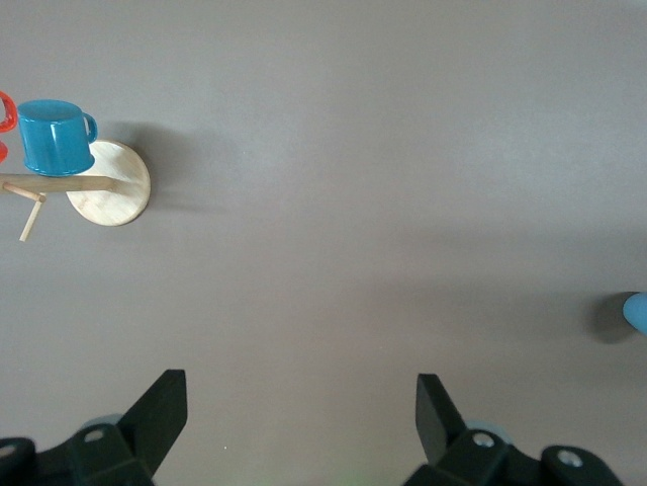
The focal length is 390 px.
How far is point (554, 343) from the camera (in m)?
0.639
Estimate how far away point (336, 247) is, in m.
0.620
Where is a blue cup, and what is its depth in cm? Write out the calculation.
Location: (57, 141)
Edge pixels: (55, 100), (61, 175)
Apparent size = sqrt((61 - 55)^2 + (175 - 100)^2) = 75 px
Physical size ≈ 8.8 cm
Depth = focal length * physical size / apparent size = 390 * 8.8 / 75 = 45.8 cm
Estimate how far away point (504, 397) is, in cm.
65.7
